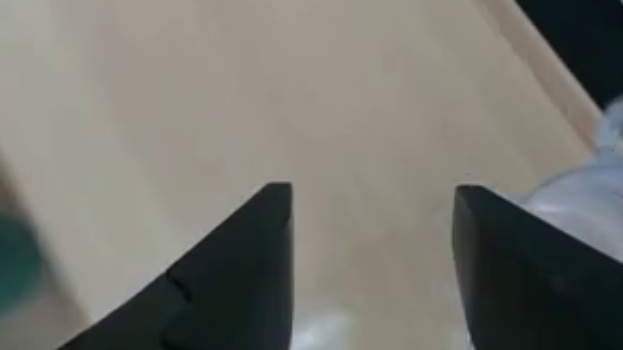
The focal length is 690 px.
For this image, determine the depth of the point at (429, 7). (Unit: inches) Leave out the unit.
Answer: 10.8
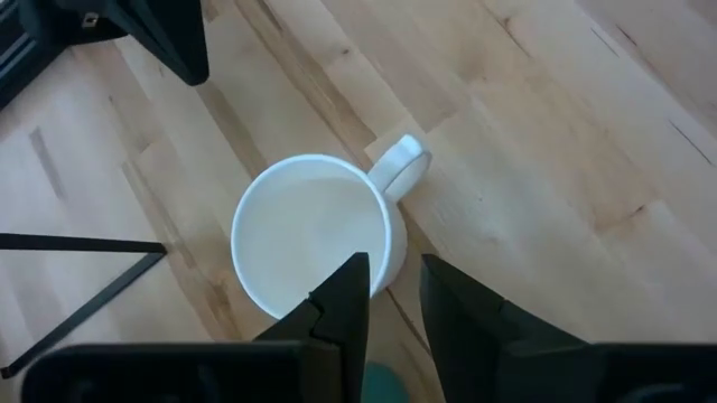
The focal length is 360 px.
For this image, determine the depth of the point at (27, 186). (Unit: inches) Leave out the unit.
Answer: 14.1
